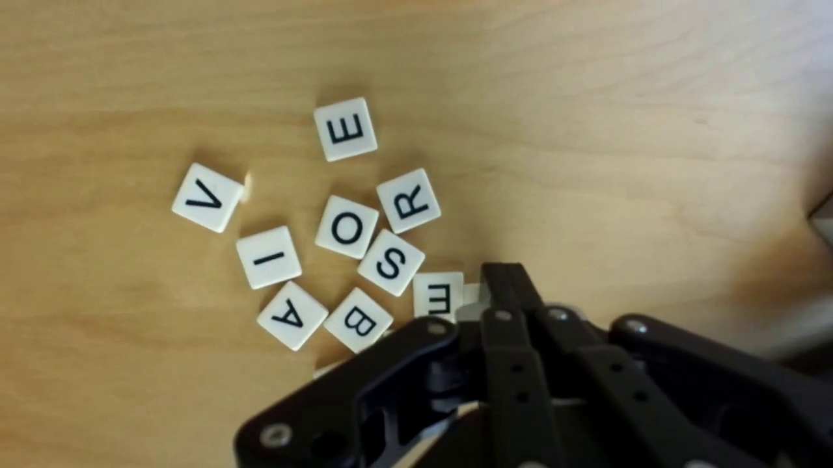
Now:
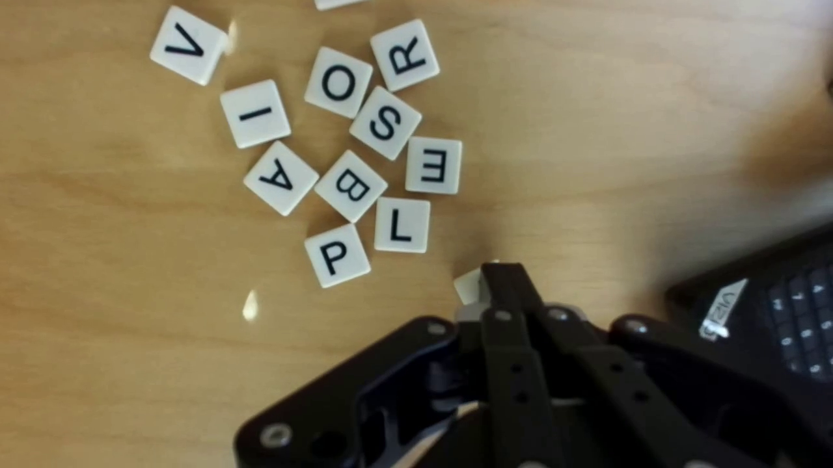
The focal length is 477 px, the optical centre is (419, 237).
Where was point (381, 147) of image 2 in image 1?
[387, 285]
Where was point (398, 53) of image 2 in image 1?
[402, 200]
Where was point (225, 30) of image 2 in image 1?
[242, 182]
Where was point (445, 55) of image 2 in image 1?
[446, 199]
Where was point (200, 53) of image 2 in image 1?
[218, 205]
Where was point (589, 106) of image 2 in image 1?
[582, 240]
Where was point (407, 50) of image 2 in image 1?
[411, 197]
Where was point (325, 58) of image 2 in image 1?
[334, 206]
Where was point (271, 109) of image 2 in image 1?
[283, 254]
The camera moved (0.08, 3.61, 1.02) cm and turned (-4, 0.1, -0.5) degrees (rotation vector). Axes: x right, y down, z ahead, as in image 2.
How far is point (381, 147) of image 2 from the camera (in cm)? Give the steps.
In image 1: (387, 285)
Lens distortion: small
Without the rotation = (387, 285) rotated by (4, -0.1, 0.5) degrees = (386, 251)
Shift in y = 251 - 147 = 104 px
Pixels from centre = 251 - 237 = 14 px
Depth = (focal length * move down - pixels from centre * move ahead) / shift = (477 * 3.61 - 14 * 1.02) / 104 = (1721.97 - 14.28) / 104 = 1707.69 / 104 = 16.4 cm
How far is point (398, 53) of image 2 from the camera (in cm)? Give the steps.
In image 1: (402, 200)
Lens distortion: small
Without the rotation = (402, 200) rotated by (4, -0.1, 0.5) degrees = (402, 166)
Shift in y = 166 - 53 = 113 px
Pixels from centre = 166 - 237 = -71 px
Depth = (focal length * move down - pixels from centre * move ahead) / shift = (477 * 3.61 - (-71) * 1.02) / 113 = (1721.97 - (-72.42)) / 113 = 1794.39 / 113 = 15.9 cm
